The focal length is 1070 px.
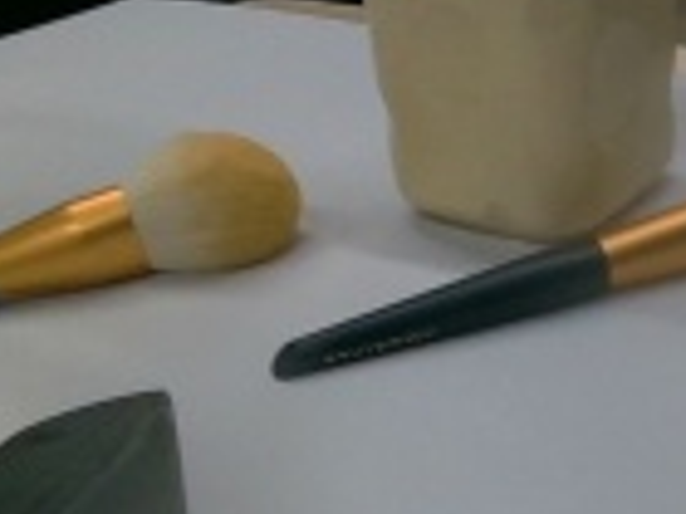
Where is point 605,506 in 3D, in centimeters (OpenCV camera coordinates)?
(5.8, 5.5, 22.8)

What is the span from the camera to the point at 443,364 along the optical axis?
29.3 centimetres

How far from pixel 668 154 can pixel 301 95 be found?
20.4cm

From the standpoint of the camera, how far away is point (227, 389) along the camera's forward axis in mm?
301

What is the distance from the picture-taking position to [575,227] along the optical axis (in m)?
0.338

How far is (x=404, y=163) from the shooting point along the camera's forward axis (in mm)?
366

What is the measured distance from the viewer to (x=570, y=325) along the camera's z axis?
0.299 meters

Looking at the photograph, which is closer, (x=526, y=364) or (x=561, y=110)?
(x=526, y=364)

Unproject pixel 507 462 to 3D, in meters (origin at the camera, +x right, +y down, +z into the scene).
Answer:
(0.039, 0.049, 0.250)

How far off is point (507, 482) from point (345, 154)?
0.228 meters

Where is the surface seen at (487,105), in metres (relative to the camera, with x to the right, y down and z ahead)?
(0.045, -0.046, 0.328)

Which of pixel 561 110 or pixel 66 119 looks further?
pixel 66 119

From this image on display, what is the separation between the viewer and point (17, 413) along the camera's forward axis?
1.015ft

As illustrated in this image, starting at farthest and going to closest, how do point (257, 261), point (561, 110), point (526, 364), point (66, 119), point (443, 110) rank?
point (66, 119) → point (257, 261) → point (443, 110) → point (561, 110) → point (526, 364)

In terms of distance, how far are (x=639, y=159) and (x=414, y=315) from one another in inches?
4.13

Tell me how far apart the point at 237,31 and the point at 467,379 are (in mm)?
397

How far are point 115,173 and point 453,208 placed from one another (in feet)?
0.525

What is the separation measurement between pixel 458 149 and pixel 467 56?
3.3cm

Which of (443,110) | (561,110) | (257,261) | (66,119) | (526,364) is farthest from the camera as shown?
(66,119)

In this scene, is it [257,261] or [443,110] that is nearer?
[443,110]

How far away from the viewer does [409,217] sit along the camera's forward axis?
381 mm

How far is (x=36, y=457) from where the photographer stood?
0.279 ft

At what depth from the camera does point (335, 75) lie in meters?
0.542
